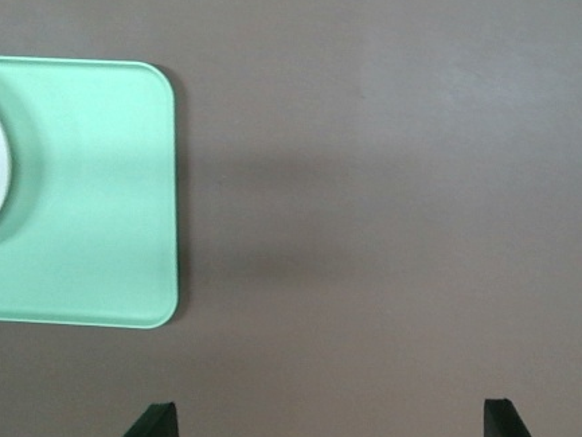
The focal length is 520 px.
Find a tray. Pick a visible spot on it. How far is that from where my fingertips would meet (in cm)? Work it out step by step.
Where the fingertips would meet: pixel (331, 409), depth ~ 16.4 cm
Tray: pixel (77, 250), depth ~ 52.7 cm
Ahead = object depth - fingertip depth = 52.7 - 16.4 = 36.3 cm
Right of the fingertips ~ -28.4 cm
Down from the fingertips ~ -2.8 cm
Distance = sqrt(ahead**2 + right**2 + down**2) = sqrt(36.3**2 + (-28.4)**2 + (-2.8)**2) = 46.2 cm
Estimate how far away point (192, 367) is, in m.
0.550
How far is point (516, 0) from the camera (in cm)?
47.7
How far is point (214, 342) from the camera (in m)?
0.544
